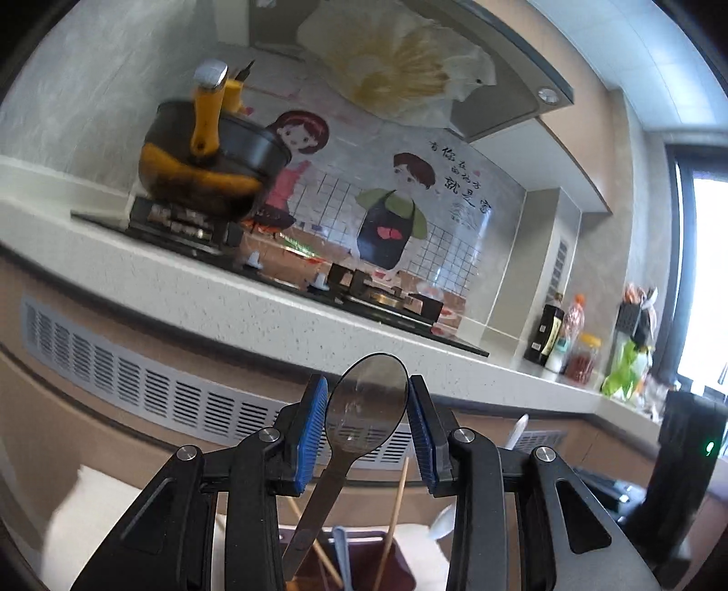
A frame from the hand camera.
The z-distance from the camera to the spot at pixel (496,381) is 33.4 cm.
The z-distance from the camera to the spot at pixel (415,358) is 28.5 cm.
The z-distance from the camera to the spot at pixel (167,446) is 24.4 cm.
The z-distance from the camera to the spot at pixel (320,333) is 24.9 cm.
